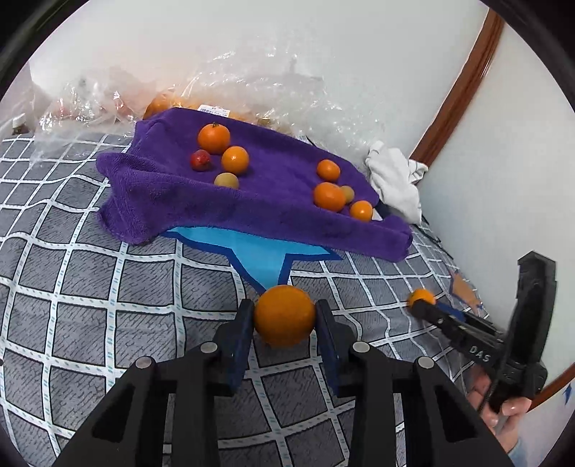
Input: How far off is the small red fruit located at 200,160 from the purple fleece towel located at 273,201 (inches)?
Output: About 3.9 in
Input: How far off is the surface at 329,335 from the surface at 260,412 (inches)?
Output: About 2.3 in
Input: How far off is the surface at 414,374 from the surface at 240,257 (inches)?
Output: About 5.5 in
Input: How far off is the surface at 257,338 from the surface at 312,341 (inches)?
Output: About 1.6 in
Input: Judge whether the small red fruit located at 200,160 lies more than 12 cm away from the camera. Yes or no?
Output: Yes
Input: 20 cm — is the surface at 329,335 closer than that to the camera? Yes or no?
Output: Yes
